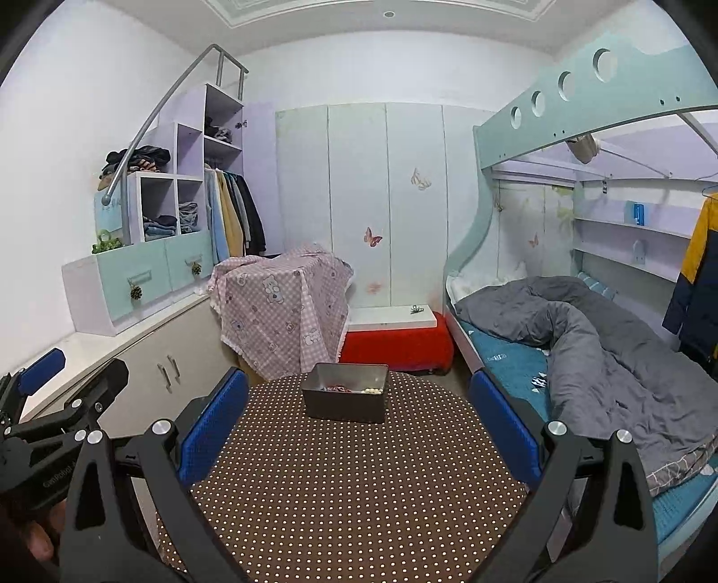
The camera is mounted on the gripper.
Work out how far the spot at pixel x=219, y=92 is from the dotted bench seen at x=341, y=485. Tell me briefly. About 1902 mm, straight-line.
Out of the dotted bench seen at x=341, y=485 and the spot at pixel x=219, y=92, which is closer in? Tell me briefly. Should be the dotted bench seen at x=341, y=485.
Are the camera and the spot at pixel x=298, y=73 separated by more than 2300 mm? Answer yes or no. no
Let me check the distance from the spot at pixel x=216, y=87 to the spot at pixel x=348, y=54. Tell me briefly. Roughly 986 mm in a straight line.
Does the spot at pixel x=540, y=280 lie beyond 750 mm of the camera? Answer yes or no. yes
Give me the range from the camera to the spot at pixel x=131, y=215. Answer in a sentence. I'd say 790 mm.
